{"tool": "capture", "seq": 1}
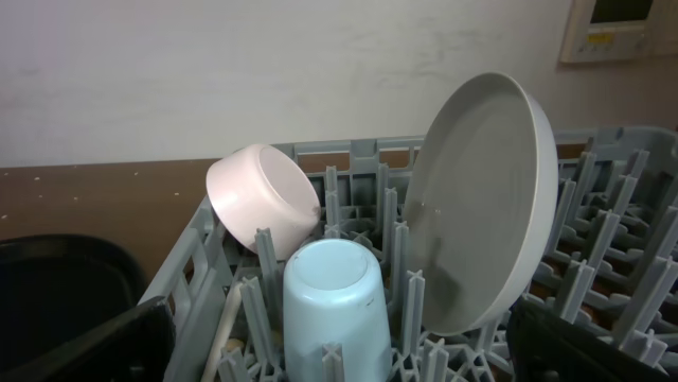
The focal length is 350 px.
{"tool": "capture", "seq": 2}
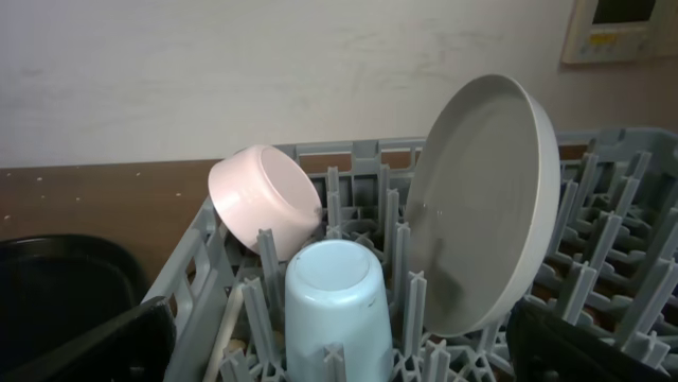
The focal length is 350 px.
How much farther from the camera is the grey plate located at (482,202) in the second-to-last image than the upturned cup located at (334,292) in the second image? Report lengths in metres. 0.058 meters
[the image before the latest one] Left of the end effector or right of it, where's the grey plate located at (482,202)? right
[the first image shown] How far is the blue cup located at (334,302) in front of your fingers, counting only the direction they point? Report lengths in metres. 0.072 meters
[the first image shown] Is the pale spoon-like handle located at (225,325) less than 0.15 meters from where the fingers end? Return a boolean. false
